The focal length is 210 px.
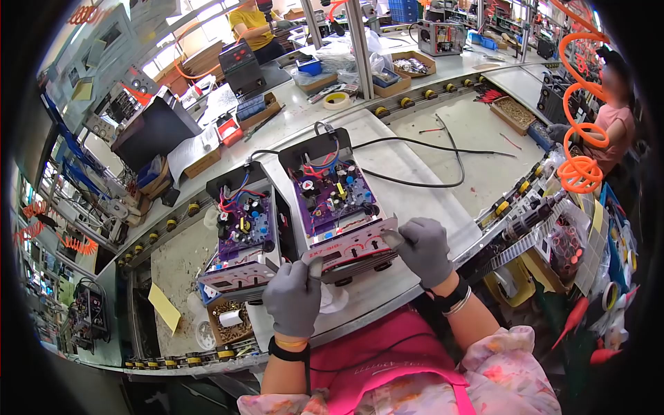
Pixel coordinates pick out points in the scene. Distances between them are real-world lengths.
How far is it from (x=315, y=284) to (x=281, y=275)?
0.164 ft

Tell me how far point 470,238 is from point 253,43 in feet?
5.790

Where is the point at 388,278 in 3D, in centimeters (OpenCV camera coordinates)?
(11.9, 16.5, 43.2)

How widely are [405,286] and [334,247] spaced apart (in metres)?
0.222

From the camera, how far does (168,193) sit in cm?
69.2

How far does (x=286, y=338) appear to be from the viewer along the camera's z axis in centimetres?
26.3

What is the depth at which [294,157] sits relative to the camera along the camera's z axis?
415mm

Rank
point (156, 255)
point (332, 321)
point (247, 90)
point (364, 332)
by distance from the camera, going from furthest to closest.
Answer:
point (247, 90) > point (156, 255) > point (364, 332) > point (332, 321)

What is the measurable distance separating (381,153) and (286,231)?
0.355 metres

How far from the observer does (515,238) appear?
1.157ft

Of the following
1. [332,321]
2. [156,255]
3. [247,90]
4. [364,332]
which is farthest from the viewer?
[247,90]

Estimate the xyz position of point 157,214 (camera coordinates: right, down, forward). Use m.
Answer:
(-0.797, 0.050, 0.712)

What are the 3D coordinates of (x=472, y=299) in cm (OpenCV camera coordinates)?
(22.5, 15.7, 26.6)

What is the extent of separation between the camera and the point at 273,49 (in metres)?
1.408

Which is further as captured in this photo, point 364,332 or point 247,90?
point 247,90

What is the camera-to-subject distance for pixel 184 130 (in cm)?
76.7

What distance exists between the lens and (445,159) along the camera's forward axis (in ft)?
2.127

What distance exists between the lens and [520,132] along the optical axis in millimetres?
640

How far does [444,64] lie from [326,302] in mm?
1266

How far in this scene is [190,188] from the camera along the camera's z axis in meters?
0.729

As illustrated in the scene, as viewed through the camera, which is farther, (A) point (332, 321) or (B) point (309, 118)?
(B) point (309, 118)

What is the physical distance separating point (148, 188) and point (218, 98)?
0.825 meters

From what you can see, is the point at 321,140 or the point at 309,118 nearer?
the point at 321,140
